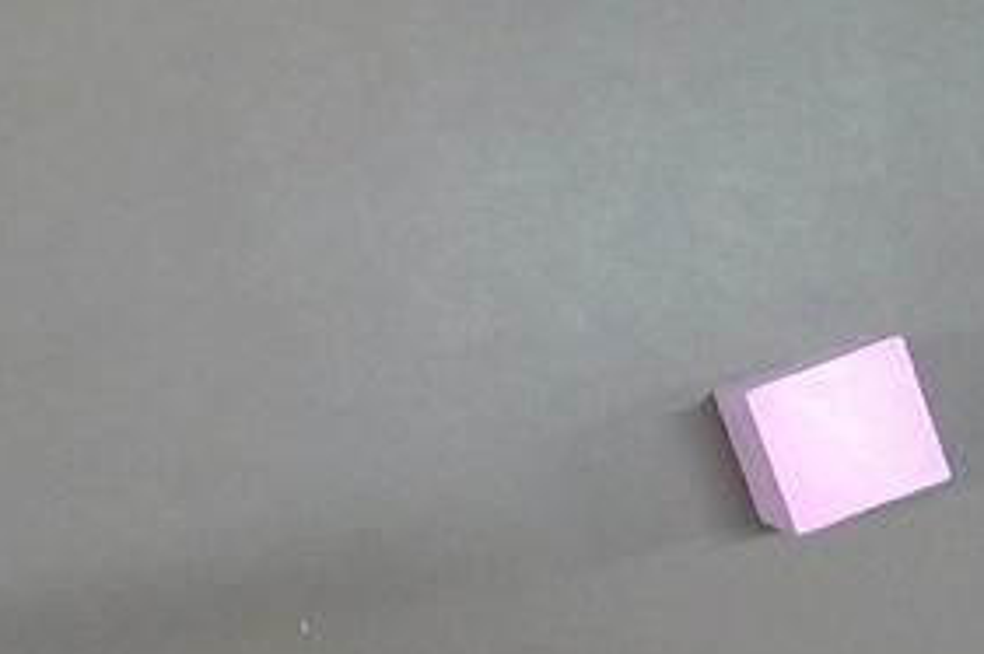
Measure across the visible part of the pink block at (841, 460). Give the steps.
Real size ≈ 5.9 cm
Edges: (809, 368), (860, 513)
Apparent size = √((860 - 809)² + (513 - 368)²) = 154 px
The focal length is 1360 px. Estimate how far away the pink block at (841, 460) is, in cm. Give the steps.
Depth = focal length × real size / apparent size = 1360 × 5.9 / 154 = 52.1 cm
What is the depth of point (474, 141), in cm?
56.2
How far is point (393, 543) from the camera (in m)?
0.581
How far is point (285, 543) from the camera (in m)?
0.582
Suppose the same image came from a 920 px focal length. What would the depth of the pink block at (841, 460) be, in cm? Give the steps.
Depth = focal length × real size / apparent size = 920 × 5.9 / 154 = 35.2 cm
